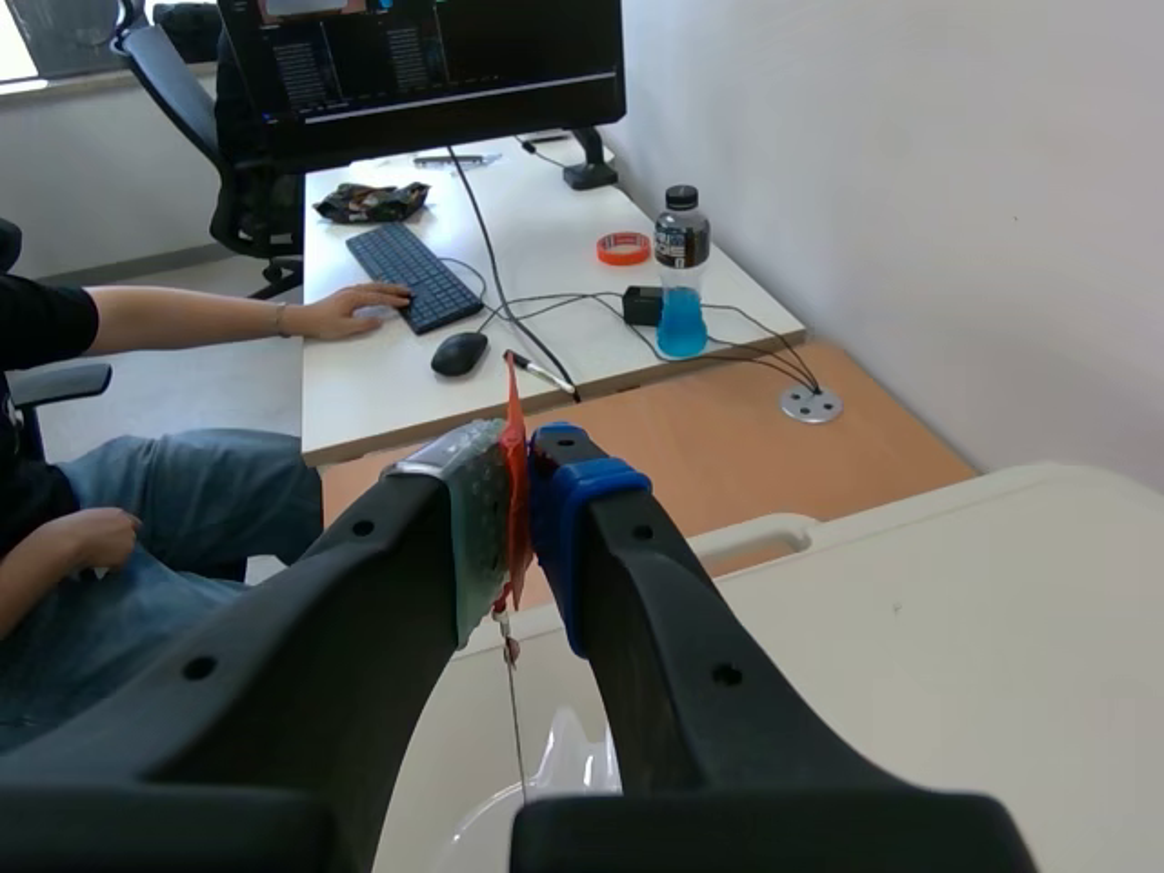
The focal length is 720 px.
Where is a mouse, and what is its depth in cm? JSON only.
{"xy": [459, 355], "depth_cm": 98.4}
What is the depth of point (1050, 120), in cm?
59.0
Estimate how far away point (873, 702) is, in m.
0.356
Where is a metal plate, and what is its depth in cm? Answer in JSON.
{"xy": [810, 408], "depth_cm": 87.7}
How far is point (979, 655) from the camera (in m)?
0.371
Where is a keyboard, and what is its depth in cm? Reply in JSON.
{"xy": [390, 253], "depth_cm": 127.4}
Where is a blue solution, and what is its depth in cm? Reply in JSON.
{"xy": [681, 328], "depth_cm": 96.1}
